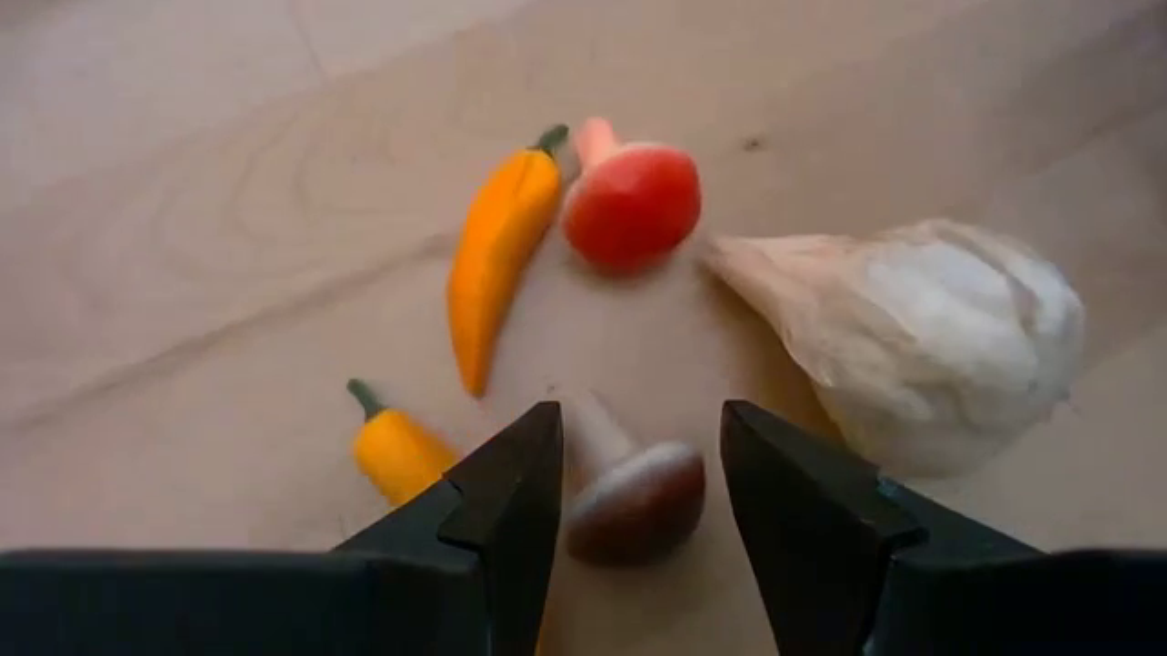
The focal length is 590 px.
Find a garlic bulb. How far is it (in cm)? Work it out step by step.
Position in the image: (921, 343)
Edge pixels: (812, 382), (999, 233)
Apparent size = sqrt((999 - 812)^2 + (382 - 233)^2) = 239 px
Actual size: about 3.8 cm
Distance from the camera = focal length * actual size / apparent size = 590 * 3.8 / 239 = 9.4 cm
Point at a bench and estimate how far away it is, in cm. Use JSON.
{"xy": [221, 217], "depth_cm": 12.8}
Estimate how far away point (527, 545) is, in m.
0.08
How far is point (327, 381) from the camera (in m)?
0.12
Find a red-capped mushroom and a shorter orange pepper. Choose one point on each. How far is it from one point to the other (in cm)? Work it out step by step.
Red-capped mushroom: at (628, 201), depth: about 11.3 cm
Shorter orange pepper: at (396, 449), depth: about 10.8 cm
Offset across the image: about 6.3 cm
Depth offset = 11.3 - 10.8 = 0.5 cm
Total distance = sqrt(offset across the image^2 + depth offset^2) = sqrt(6.3^2 + 0.5^2) = 6.3 cm
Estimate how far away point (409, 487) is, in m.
0.11
